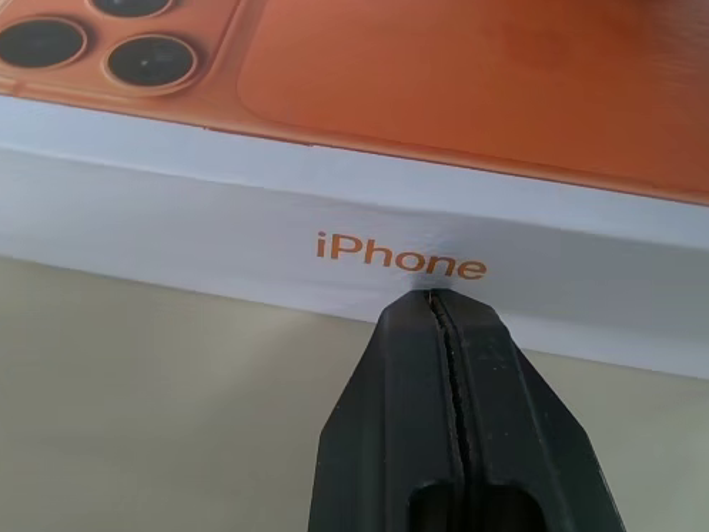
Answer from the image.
The camera is separated from pixel <410, 400> by 6.4 cm.
Judging by eye, pixel <214, 70> is 9.3 cm from the camera.
The range from the camera to pixel <571, 149> is 8.9 cm.
distance from pixel <410, 400> to pixel <582, 110> is roughly 6.1 cm
